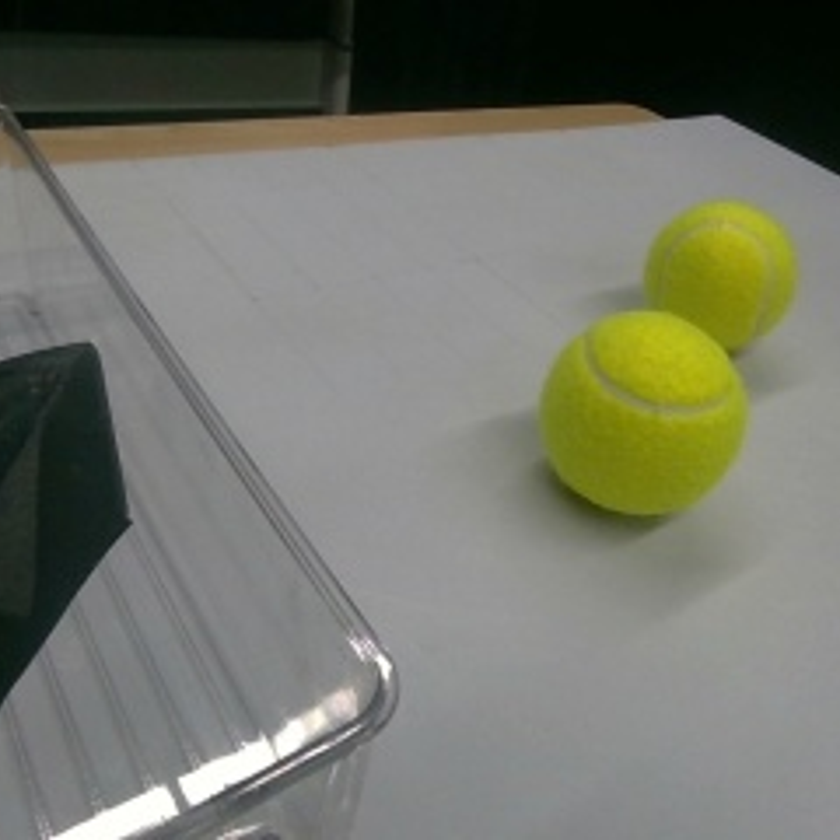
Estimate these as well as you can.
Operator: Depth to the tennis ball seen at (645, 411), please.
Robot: 22.4 centimeters
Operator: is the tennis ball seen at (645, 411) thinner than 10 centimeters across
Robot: Yes
